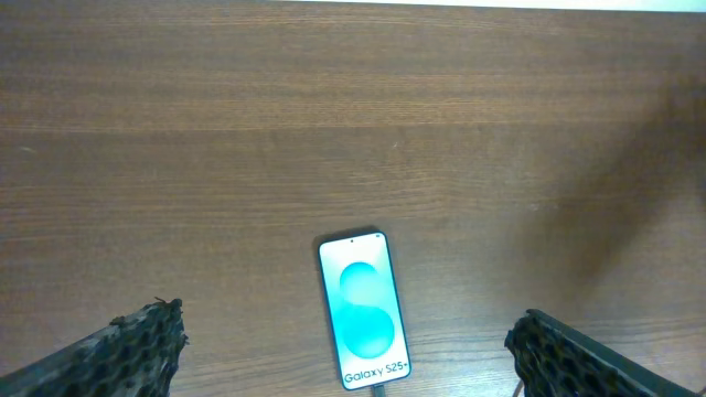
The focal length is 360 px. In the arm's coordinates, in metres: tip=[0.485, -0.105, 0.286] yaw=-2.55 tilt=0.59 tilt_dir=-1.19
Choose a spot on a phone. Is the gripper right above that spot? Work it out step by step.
Phone: at (354, 255)
Spot straight below the gripper: (314, 261)
Offset right in the image ≈ 0.042 m
Offset up in the image ≈ 0.007 m
Image right, in the arm's axes = (cos(yaw), sin(yaw)) = (cos(-2.55), sin(-2.55)) = (-0.830, -0.558)
Image up, in the arm's axes = (-sin(yaw), cos(yaw)) = (0.558, -0.830)
Move = offset right × image right + offset up × image up = 0.042 × (-0.830, -0.558) + 0.007 × (0.558, -0.830) = (-0.031, -0.029) m
Target = tip + move = (0.485, -0.105) + (-0.031, -0.029) = (0.454, -0.134) m
Distance to move = √((-0.031)² + (-0.029)²) = 0.042 m
Lined up (within 0.02 m)? 0.042 ≥ 0.02, so no
